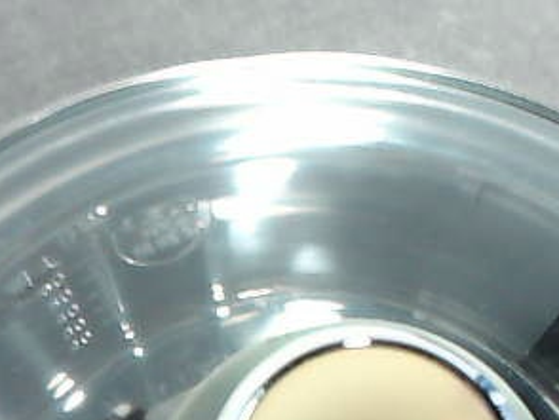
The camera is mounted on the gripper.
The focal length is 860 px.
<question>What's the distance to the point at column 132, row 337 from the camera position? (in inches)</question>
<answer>approx. 9.5 inches</answer>
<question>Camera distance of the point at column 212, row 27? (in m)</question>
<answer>approx. 0.420 metres</answer>
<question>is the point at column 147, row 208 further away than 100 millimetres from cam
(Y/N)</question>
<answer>Y</answer>
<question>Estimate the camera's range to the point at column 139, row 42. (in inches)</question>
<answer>approx. 16.3 inches</answer>
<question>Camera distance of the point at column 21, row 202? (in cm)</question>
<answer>approx. 21.5 centimetres</answer>
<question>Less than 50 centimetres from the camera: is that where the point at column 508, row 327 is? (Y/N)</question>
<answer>Y</answer>
